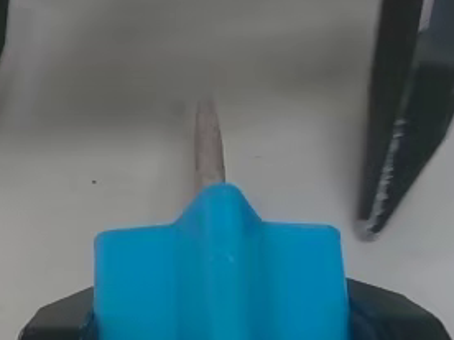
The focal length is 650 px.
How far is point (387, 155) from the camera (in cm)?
9.9
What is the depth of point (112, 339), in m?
0.08
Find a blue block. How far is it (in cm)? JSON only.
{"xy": [224, 311], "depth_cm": 7.1}
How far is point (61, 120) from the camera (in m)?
0.12
